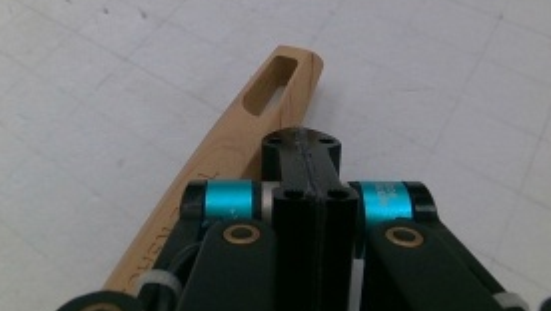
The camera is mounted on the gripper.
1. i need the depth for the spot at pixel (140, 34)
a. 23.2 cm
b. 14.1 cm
b. 14.1 cm
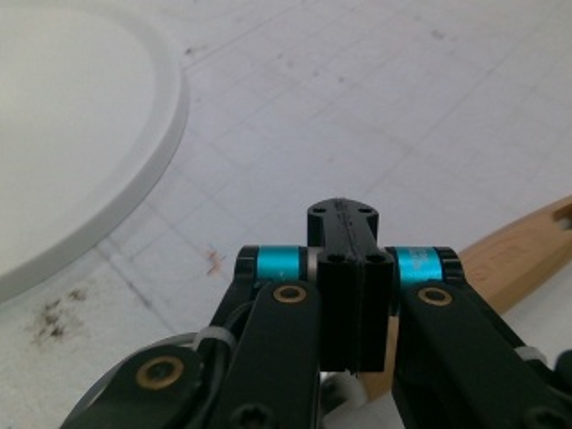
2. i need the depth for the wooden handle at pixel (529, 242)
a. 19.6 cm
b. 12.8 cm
b. 12.8 cm
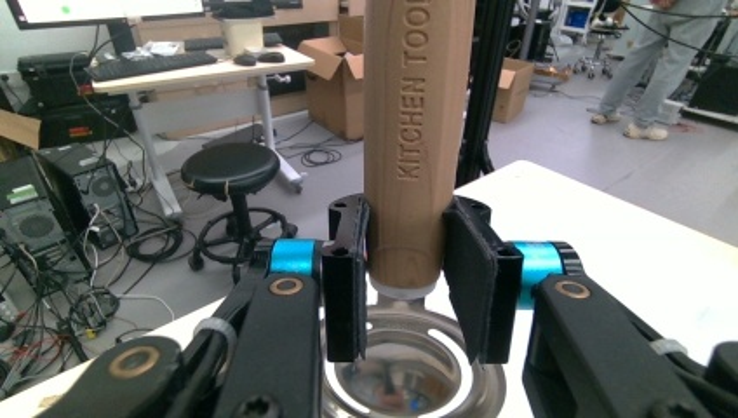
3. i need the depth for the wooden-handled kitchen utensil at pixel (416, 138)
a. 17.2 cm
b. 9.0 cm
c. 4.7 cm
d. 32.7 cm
b. 9.0 cm
